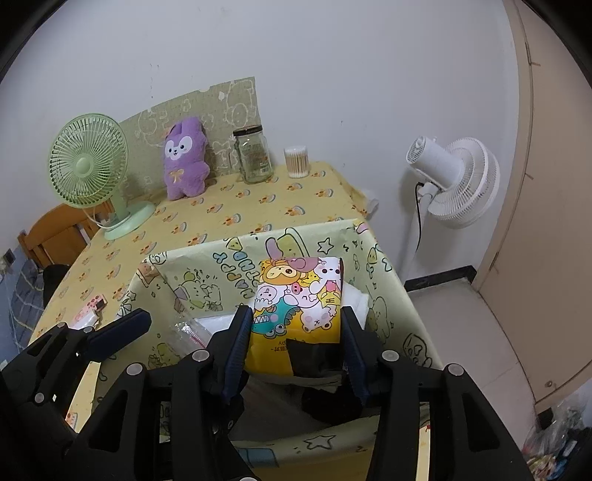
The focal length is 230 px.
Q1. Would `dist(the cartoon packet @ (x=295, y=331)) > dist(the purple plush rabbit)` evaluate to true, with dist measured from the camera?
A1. no

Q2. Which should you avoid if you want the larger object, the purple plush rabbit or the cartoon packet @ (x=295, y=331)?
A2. the cartoon packet

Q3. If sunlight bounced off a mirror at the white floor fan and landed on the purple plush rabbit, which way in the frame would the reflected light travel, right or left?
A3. left

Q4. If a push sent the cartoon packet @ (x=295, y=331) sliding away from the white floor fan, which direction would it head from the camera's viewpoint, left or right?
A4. left

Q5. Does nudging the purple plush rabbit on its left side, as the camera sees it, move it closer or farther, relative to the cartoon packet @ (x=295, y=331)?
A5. closer

